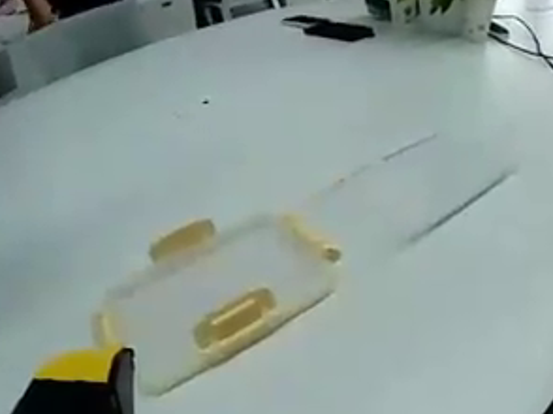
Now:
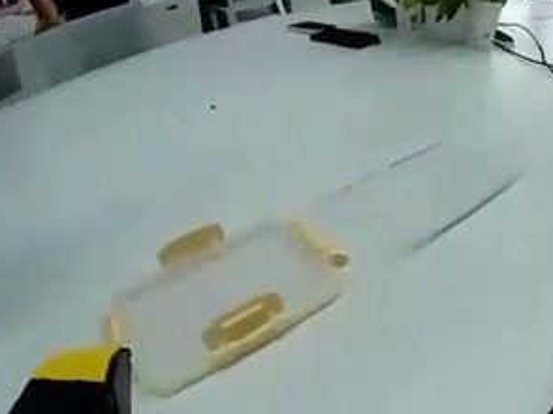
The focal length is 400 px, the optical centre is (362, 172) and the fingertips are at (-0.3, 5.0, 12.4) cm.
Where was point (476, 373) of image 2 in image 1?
[471, 367]
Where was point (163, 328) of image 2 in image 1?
[156, 325]
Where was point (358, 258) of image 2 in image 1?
[351, 253]
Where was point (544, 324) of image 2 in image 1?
[540, 317]
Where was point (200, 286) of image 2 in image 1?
[193, 281]
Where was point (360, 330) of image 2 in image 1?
[353, 325]
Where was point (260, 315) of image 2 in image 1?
[252, 311]
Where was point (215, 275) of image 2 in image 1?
[208, 270]
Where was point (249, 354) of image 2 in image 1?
[241, 351]
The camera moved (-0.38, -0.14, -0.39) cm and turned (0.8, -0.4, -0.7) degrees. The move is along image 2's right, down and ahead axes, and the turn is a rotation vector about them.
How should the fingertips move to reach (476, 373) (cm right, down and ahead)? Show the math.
Match in image 1: (471, 367)
Lens distortion: too large to triangulate
Depth by eye ≈ 22.7 cm
Right of the camera ≈ 7.4 cm
Down from the camera ≈ 13.0 cm
From the fingertips = (right, down, depth) - fingertips = (7.4, 13.0, 22.7) - (-0.3, 5.0, 12.4) = (7.7, 8.0, 10.3) cm
Between the fingers? no
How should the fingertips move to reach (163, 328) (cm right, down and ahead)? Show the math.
Match in image 1: (156, 325)
Lens distortion: too large to triangulate
Depth by eye ≈ 25.4 cm
Right of the camera ≈ -14.8 cm
Down from the camera ≈ 11.7 cm
From the fingertips = (right, down, depth) - fingertips = (-14.8, 11.7, 25.4) - (-0.3, 5.0, 12.4) = (-14.5, 6.7, 13.0) cm
Between the fingers? no
